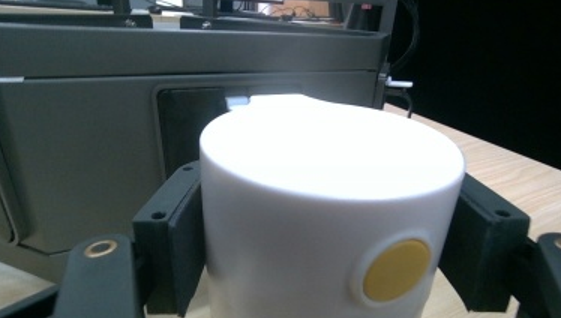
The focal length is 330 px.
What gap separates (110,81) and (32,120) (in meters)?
0.038

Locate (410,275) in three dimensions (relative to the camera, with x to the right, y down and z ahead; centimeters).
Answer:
(2.6, 2.3, 6.4)

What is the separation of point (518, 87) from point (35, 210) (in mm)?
1419

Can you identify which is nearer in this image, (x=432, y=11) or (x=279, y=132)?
(x=279, y=132)

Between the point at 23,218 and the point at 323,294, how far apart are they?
0.544 ft

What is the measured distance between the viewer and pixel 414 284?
6.7cm

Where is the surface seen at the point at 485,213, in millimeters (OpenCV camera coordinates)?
(45, 12, 70)

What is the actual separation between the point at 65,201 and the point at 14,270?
0.100 meters

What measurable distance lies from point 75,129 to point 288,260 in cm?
14.0

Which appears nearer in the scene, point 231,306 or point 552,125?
point 231,306

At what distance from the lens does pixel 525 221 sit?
68mm

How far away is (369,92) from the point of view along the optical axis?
0.206 m

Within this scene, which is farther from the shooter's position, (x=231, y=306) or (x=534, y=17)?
(x=534, y=17)

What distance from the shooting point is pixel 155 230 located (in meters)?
0.069

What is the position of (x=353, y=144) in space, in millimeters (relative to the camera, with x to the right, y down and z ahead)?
(17, -3, 74)

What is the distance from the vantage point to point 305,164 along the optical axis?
63mm

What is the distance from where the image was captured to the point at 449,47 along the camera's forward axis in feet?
4.393

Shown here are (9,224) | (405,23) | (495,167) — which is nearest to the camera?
(9,224)

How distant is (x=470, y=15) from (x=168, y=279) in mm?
1519

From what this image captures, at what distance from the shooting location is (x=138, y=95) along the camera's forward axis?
0.156 m

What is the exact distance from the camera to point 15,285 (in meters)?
0.199

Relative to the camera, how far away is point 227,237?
67 mm

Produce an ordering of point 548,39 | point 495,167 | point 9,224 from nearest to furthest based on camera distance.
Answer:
point 9,224
point 495,167
point 548,39
